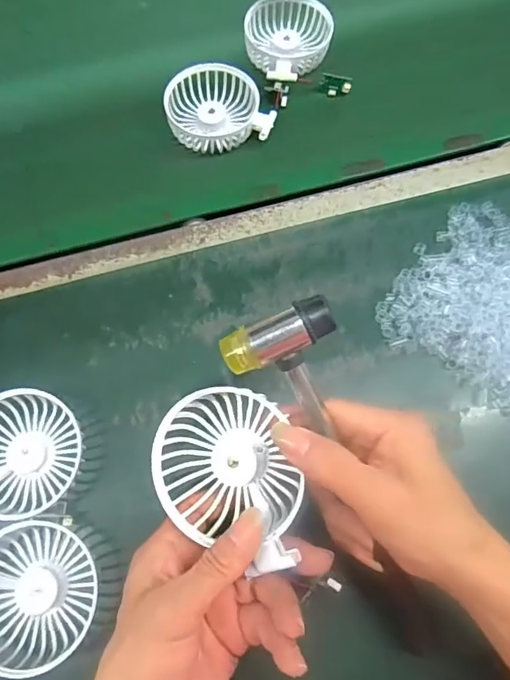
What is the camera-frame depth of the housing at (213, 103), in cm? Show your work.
Edge pixels: (164, 111), (276, 111)
Real size across the view ≈ 10.9 cm
Size in pixels = 276 - 164 = 112 px
Focal length ≈ 480 px
Distance from the camera = focal length × real size / size in pixels = 480 × 10.9 / 112 = 46.7 cm
